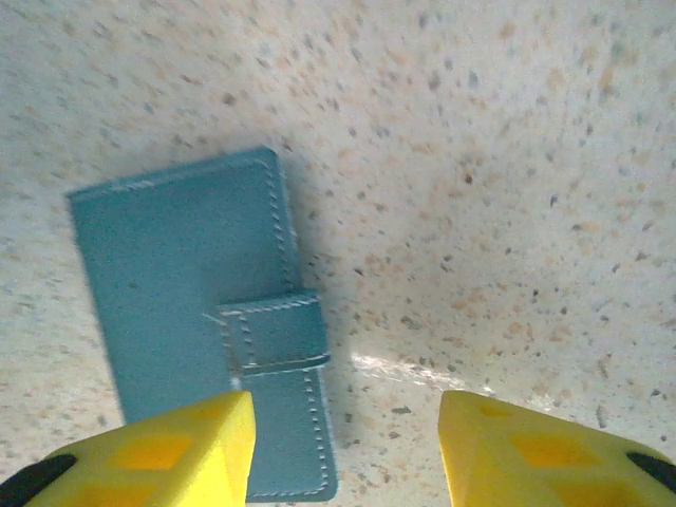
What's the camera depth reading for point (382,285), in millimeters?
Answer: 123 mm
depth from camera for point (426,248)
Report lengths in millimeters.
Answer: 118 mm
Length of the straight line joining point (501,133) and point (169,164), in millimeters?
Answer: 104 mm
Point (169,164) is how far from the camera, in millimeters?
Answer: 139 mm
